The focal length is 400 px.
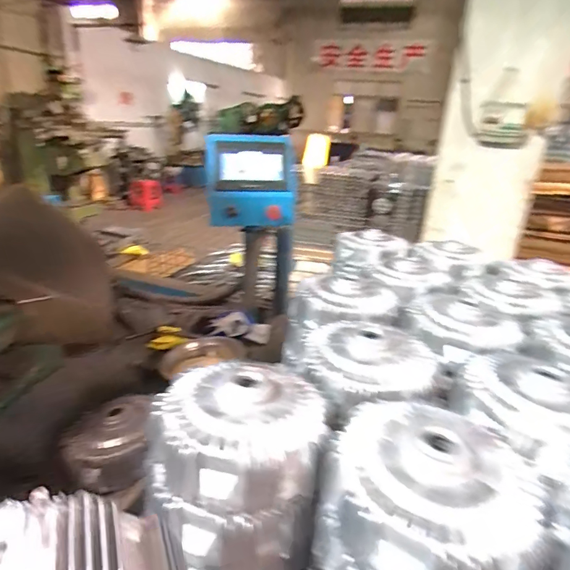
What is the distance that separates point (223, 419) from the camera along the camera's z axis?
402 mm

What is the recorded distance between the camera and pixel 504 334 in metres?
0.63

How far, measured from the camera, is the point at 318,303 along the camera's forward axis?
2.250 ft

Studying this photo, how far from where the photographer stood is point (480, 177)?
1.48 m

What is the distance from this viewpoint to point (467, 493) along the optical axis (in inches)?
13.22

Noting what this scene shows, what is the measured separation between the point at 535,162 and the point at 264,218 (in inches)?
40.85

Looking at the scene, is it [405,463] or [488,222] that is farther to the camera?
[488,222]

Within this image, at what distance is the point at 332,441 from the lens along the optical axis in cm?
39.5

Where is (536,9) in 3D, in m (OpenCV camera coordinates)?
(0.819, -0.897, 1.291)

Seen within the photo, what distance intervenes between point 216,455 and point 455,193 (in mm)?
1458

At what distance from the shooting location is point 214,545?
15.22 inches

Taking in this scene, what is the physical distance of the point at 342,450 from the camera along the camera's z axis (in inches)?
15.19

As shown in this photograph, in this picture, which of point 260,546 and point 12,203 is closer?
point 260,546

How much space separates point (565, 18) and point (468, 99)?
0.34 metres

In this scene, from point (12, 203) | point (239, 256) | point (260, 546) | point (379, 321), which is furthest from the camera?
point (239, 256)

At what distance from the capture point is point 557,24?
1.26 m

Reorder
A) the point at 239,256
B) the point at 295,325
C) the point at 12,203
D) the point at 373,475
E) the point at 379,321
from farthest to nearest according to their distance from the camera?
the point at 239,256 > the point at 12,203 > the point at 295,325 > the point at 379,321 > the point at 373,475

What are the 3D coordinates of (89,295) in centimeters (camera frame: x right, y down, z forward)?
(-40.6, 2.1, 82.2)

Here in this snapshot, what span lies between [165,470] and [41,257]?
0.85m

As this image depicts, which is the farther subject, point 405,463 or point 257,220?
point 257,220

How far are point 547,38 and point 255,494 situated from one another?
5.194 ft

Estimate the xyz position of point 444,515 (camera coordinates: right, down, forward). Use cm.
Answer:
(13.0, 18.8, 32.3)

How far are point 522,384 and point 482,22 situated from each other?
1376 millimetres
